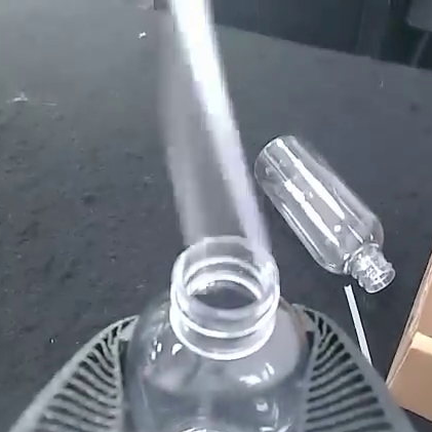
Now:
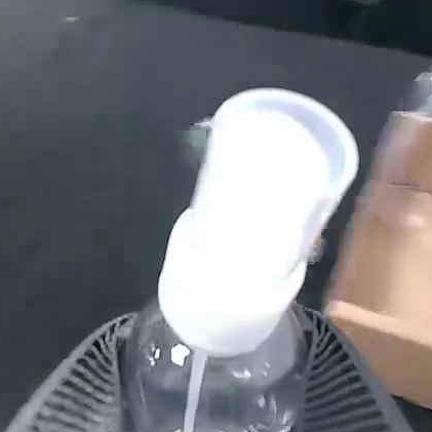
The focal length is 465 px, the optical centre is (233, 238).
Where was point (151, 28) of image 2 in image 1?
[224, 48]
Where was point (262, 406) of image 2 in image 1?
moved
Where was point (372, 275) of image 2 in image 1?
out of view
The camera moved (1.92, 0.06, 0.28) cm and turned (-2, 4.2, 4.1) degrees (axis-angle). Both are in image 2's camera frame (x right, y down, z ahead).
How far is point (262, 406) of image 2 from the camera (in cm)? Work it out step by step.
Same point in image 1: it moved, so can't triangulate
Depth by eye ≈ 10.3 cm
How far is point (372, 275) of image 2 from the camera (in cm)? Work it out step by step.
Same point in image 1: out of view, so can't triangulate
Depth by eye ≈ 24.9 cm
